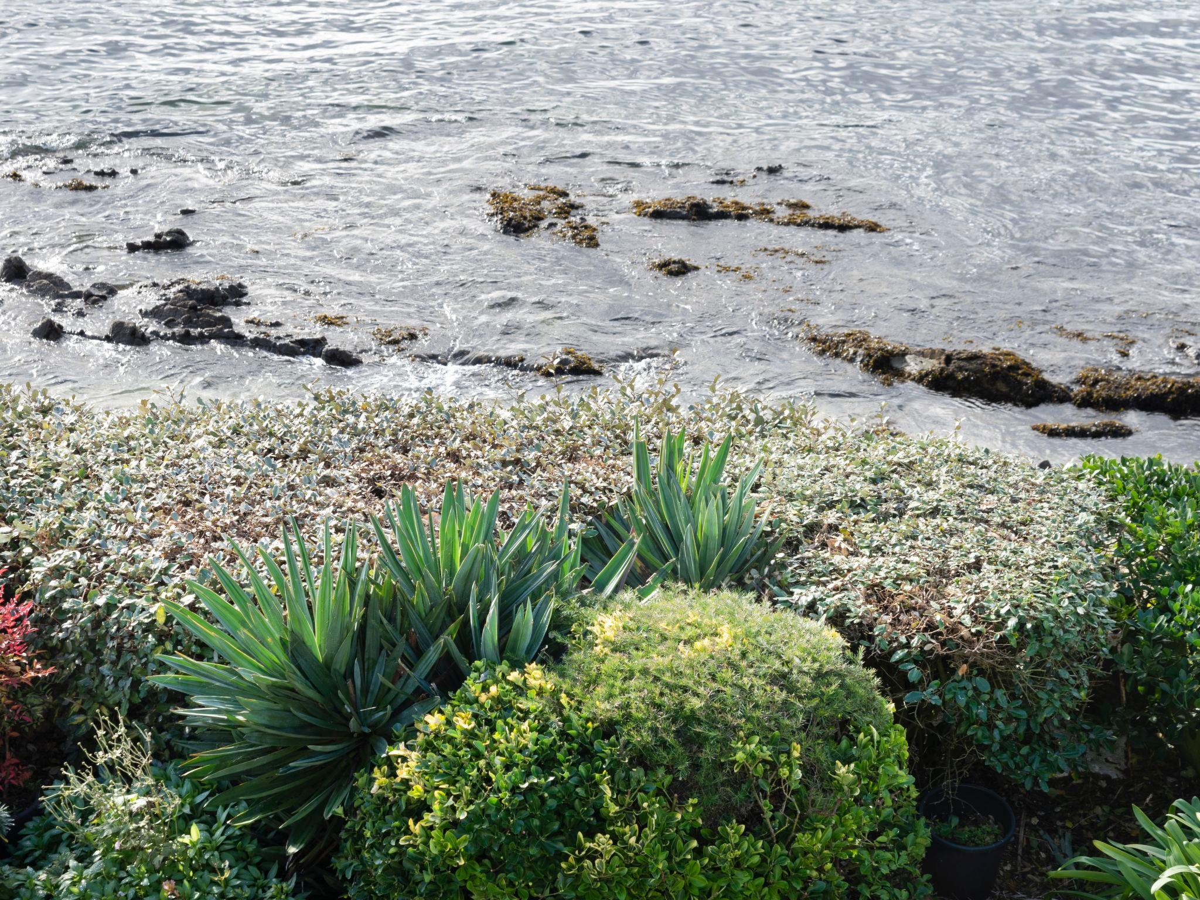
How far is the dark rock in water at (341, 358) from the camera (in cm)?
853.9
